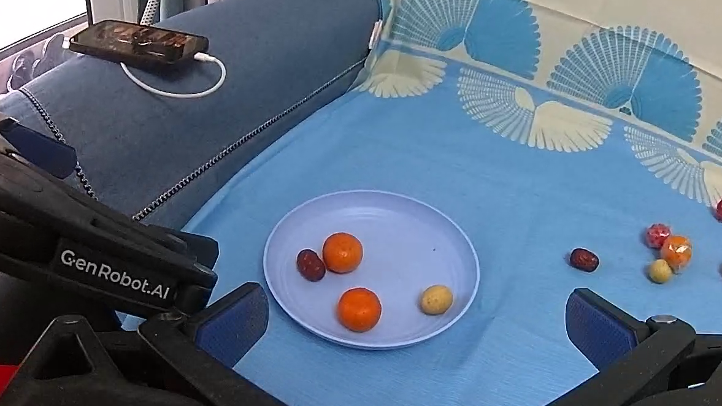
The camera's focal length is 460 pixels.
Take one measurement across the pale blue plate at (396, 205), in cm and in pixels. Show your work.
Actual span ≈ 19.8 cm
Opposite edges: (264, 270), (480, 270)
Span in the image = 480 - 264 = 216 px
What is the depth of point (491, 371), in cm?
35.2
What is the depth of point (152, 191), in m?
0.38
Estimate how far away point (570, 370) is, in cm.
35.8
